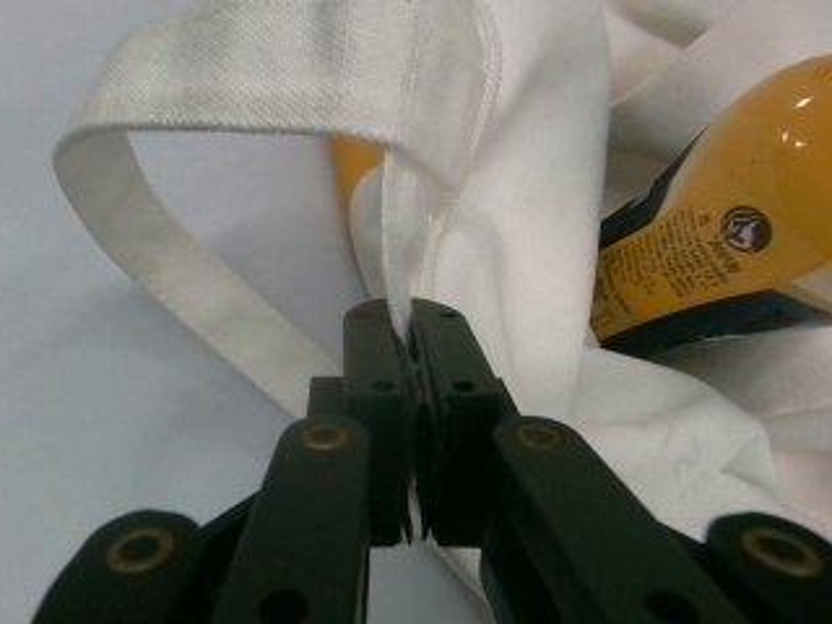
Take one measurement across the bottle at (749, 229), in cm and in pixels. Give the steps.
Actual size ≈ 5.4 cm
Opposite edges: (730, 107), (766, 328)
Size in the image = sqrt((766 - 730)^2 + (328 - 107)^2) = 224 px
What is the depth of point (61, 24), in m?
0.228
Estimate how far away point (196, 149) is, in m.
0.223
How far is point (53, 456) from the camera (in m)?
0.181
